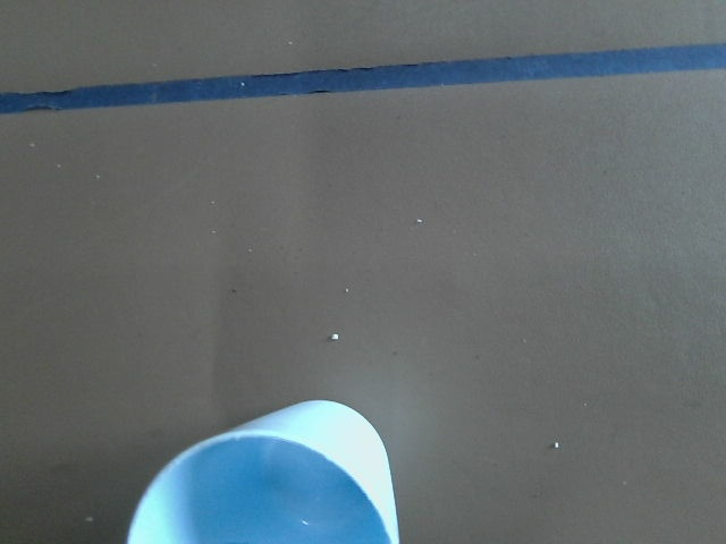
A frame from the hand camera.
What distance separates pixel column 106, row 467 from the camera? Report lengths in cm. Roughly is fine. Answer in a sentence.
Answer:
Along the camera's viewing axis, pixel column 106, row 467 is 24 cm out.
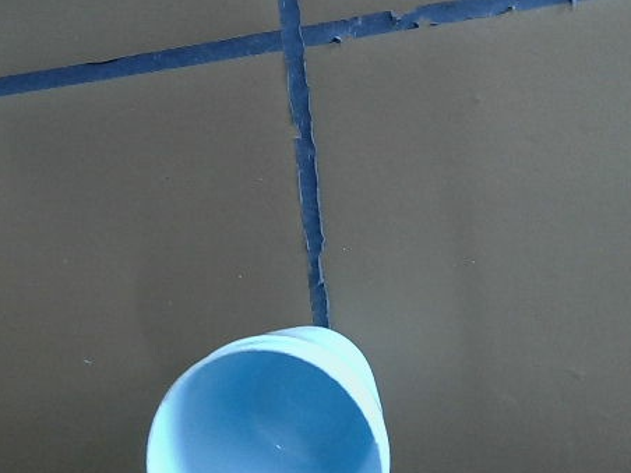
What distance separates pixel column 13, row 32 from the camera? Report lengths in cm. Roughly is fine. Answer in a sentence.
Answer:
Along the camera's viewing axis, pixel column 13, row 32 is 32 cm out.
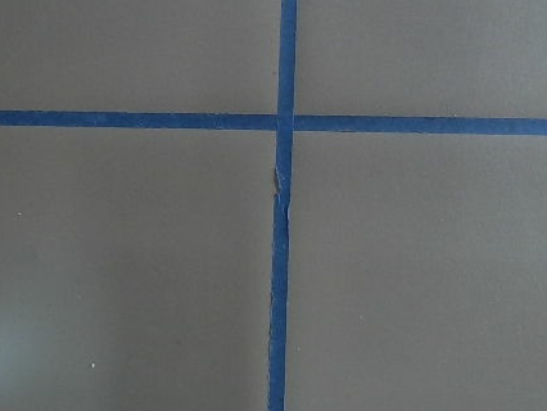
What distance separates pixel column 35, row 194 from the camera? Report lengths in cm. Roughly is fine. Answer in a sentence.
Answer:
Along the camera's viewing axis, pixel column 35, row 194 is 38 cm out.
